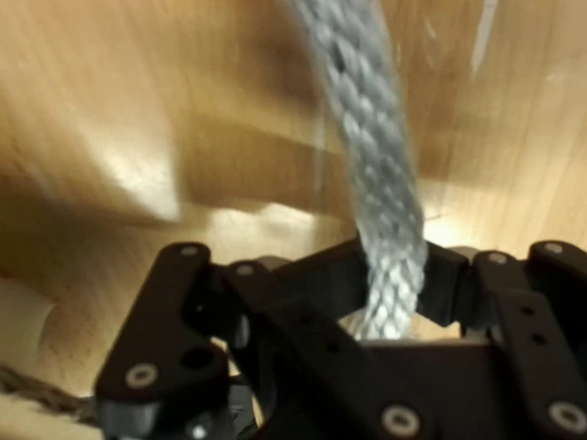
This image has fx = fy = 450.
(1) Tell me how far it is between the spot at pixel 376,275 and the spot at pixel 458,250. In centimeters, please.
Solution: Looks like 2.9 cm.
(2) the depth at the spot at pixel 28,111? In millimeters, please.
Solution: 120 mm or so.
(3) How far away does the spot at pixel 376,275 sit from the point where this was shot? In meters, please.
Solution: Close to 0.134 m.
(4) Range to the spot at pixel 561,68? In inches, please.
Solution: Somewhere near 5.3 in.
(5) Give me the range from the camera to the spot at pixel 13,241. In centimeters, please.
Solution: I'd estimate 14.2 cm.
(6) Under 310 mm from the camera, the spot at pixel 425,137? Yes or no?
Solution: Yes.
